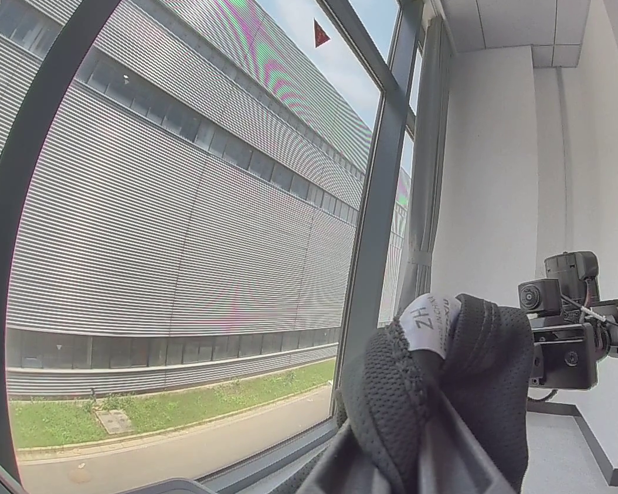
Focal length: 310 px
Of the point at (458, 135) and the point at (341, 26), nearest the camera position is the point at (341, 26).
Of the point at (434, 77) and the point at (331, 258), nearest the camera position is the point at (331, 258).
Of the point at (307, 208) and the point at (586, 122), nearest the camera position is the point at (307, 208).
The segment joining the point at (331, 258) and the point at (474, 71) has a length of 1.9 metres.
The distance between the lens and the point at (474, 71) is 1.9 metres.
